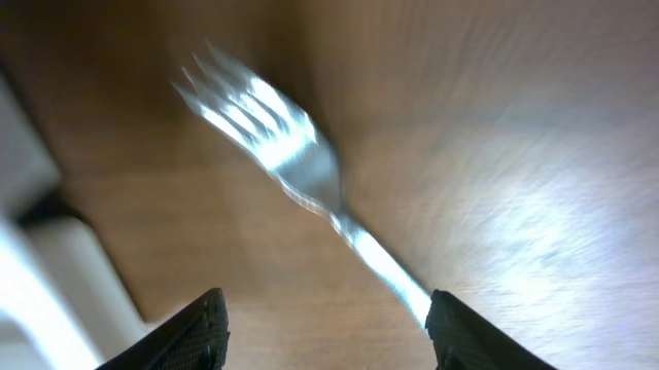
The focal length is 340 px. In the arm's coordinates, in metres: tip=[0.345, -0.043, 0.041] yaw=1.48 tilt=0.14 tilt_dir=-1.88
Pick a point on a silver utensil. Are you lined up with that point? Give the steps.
Silver utensil: at (269, 126)
Going straight down, the gripper lands at: (343, 218)
Error right in the image ≈ -0.029 m
Error up in the image ≈ 0.040 m
Image right, in the arm's axes = (cos(yaw), sin(yaw)) = (cos(1.48), sin(1.48)) = (0.091, 0.996)
Image up, in the arm's axes = (-sin(yaw), cos(yaw)) = (-0.996, 0.091)
Move = error right × image right + error up × image up = -0.029 × (0.091, 0.996) + 0.040 × (-0.996, 0.091) = (-0.042, -0.025) m
Goal = tip + move = (0.345, -0.043) + (-0.042, -0.025) = (0.303, -0.068) m
Distance to move = √((-0.042)² + (-0.025)²) = 0.049 m
Lined up (within 0.02 m)? 0.049 ≥ 0.02, so no
